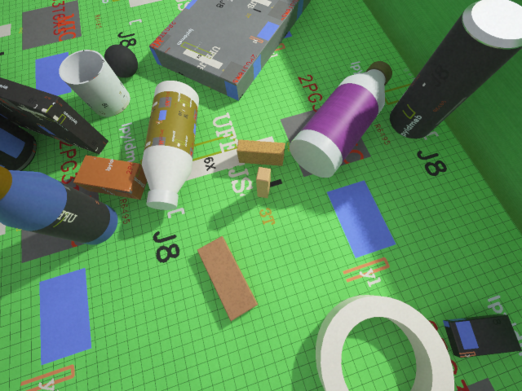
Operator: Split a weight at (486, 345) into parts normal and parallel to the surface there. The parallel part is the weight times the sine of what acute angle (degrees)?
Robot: ~0 degrees.
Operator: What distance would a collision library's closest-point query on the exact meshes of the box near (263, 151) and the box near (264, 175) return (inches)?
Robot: ~1 in.
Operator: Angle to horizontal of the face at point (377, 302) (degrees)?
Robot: ~0 degrees.
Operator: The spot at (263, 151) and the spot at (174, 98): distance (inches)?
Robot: ~5 in.
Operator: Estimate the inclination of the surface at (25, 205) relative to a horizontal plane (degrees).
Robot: ~68 degrees.
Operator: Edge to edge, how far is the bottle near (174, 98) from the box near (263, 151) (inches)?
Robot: ~2 in.
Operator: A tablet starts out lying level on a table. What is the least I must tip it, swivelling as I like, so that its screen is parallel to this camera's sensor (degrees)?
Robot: ~20 degrees.
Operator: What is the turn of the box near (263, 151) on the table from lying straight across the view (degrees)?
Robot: ~5 degrees.
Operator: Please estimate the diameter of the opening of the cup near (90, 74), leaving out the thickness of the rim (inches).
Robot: ~2 in.
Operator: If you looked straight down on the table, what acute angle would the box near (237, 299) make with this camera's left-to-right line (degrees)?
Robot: ~60 degrees.
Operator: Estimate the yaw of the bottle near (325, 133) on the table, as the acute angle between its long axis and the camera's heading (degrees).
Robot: ~41 degrees.
